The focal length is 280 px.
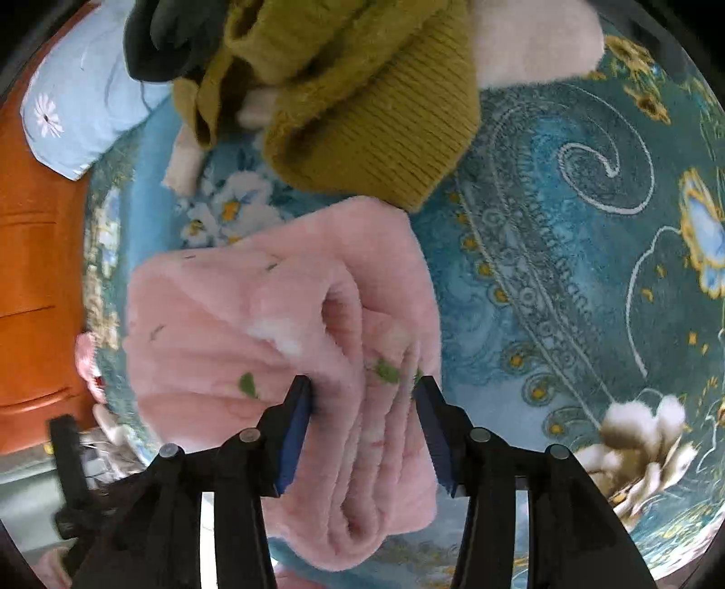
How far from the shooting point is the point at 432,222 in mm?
143

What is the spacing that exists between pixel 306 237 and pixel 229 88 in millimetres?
151

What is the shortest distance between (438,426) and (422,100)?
131mm

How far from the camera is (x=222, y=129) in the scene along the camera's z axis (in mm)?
180

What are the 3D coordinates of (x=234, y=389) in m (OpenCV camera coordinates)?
(-0.061, 0.037, 0.120)

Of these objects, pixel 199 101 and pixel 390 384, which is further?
pixel 199 101

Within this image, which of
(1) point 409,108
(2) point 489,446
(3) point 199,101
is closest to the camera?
(2) point 489,446

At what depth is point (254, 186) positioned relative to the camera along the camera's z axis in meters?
0.193

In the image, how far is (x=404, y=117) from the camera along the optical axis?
102mm

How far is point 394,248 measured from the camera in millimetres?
121

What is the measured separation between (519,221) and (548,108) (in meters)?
0.076

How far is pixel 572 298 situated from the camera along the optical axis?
4.56 inches

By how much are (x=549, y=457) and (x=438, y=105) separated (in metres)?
0.139

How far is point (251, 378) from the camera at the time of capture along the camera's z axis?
0.120 m

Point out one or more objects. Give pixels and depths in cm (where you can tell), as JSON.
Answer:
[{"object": "pale blue pillow", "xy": [76, 118]}, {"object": "mustard knitted garment", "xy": [362, 113], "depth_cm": 10.6}]

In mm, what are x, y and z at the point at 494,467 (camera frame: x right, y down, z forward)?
(35, 42, 60)

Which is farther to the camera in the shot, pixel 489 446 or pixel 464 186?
pixel 464 186

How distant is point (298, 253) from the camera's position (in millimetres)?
136
